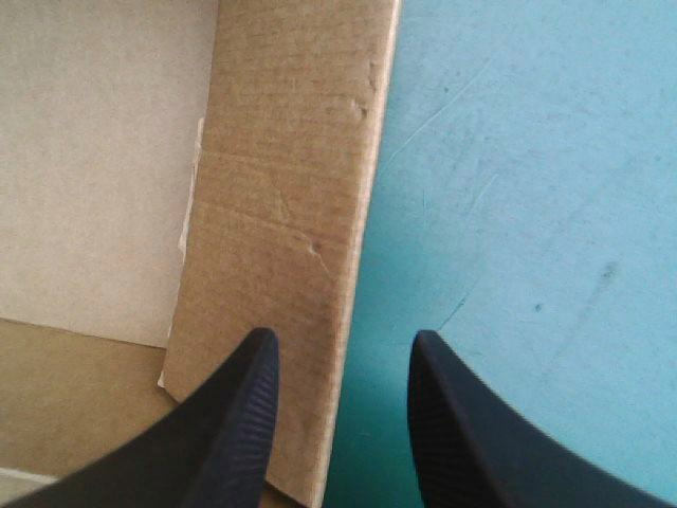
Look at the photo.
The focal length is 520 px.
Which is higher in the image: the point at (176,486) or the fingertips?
the fingertips
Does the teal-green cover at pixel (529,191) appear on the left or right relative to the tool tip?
right
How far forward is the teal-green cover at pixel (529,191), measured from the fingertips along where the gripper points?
approximately 14.5 cm
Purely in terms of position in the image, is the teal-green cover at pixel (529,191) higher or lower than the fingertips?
higher
